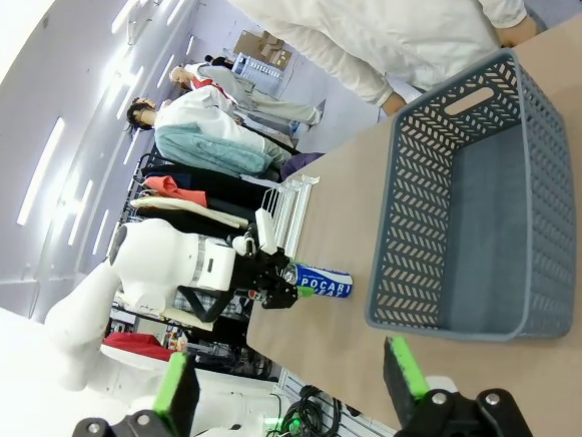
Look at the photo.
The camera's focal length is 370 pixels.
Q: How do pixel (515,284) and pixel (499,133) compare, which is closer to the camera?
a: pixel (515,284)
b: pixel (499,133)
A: a
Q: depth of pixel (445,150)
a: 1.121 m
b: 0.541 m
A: b
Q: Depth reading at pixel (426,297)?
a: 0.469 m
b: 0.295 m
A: a
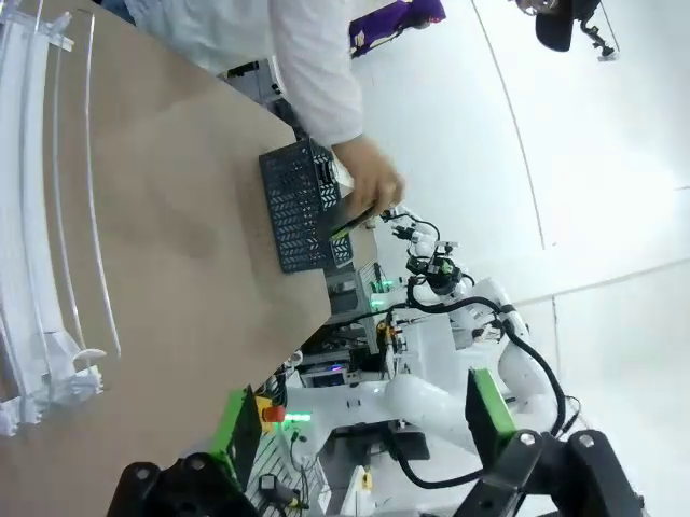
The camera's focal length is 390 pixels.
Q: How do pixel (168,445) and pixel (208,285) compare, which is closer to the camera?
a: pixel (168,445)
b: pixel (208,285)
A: a
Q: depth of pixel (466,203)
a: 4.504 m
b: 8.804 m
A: a
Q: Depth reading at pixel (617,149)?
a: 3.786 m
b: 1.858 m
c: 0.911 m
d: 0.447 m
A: a
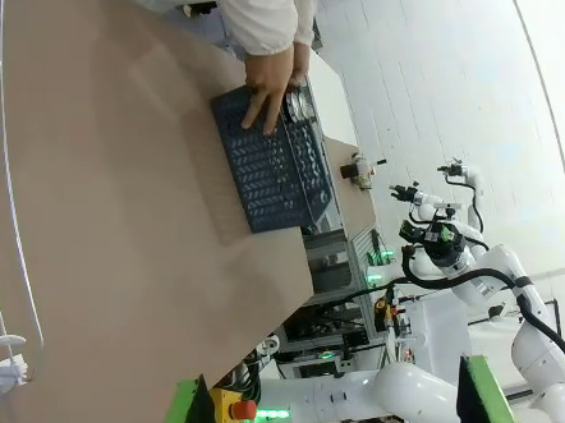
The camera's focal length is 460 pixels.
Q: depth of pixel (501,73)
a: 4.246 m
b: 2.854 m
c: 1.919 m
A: a
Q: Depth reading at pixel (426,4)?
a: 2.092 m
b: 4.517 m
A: b
